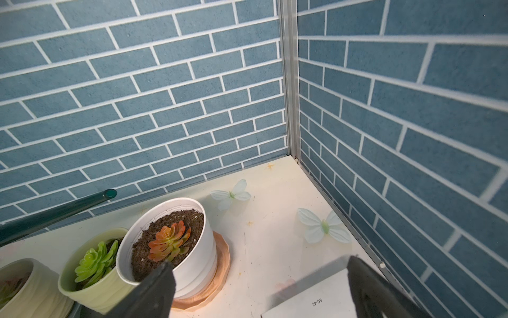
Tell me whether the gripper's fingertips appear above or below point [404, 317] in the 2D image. above
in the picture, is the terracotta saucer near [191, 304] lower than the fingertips yes
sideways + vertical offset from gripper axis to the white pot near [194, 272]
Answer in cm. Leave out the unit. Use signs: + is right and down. (-9, 15)
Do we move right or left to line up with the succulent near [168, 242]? left
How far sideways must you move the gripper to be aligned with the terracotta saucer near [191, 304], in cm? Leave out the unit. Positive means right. -11
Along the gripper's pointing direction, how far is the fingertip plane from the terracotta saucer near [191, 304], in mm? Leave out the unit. 105
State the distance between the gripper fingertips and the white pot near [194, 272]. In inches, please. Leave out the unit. 8
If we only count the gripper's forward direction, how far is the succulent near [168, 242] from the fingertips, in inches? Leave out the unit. 5
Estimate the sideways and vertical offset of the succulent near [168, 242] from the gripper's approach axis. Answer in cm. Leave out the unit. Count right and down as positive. (-14, 13)
